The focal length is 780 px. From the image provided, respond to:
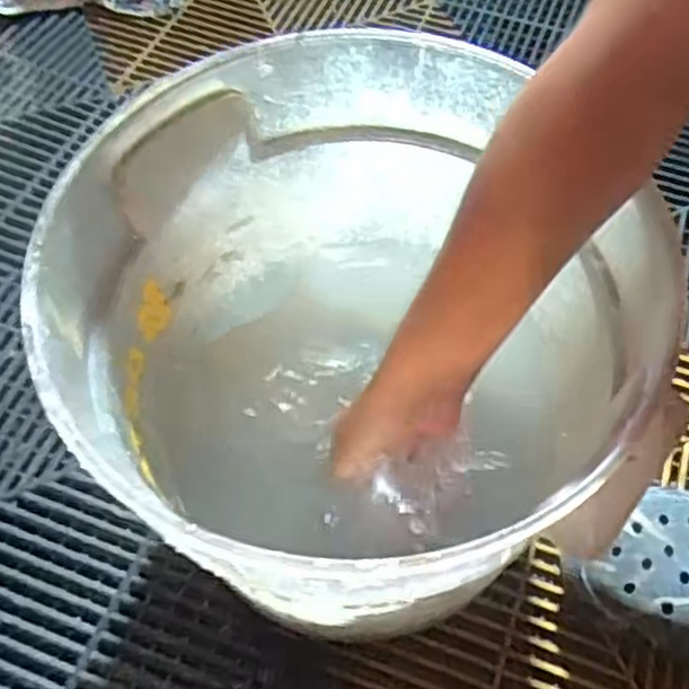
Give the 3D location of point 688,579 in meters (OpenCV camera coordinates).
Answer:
(0.236, 0.159, 0.532)

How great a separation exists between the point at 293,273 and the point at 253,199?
0.085 meters

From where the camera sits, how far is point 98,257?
1.467ft

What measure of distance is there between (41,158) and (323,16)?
1.208ft

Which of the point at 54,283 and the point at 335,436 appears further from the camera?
the point at 335,436

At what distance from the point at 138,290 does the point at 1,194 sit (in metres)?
0.357

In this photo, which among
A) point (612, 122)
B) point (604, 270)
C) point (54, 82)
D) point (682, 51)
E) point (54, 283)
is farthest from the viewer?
point (54, 82)

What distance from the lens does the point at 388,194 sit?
0.556 metres

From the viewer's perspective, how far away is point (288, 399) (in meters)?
0.548

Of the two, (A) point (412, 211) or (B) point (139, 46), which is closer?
(A) point (412, 211)

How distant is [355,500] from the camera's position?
0.494m

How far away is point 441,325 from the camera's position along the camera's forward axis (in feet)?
1.432

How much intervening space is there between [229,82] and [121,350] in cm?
16.9

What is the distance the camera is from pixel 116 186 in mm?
443

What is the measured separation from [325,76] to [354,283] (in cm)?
17.6

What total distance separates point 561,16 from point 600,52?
24.63 inches

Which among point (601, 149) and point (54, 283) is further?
point (54, 283)

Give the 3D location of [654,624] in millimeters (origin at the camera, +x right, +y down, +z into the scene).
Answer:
(210, 187, 532)

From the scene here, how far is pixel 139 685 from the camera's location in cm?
57.7

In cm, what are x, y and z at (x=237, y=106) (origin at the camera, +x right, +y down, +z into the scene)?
(-6.5, -14.5, 46.8)

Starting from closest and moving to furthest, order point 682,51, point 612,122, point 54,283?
point 682,51
point 612,122
point 54,283

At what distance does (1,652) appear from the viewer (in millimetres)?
593

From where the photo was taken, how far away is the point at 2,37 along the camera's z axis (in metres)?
0.842
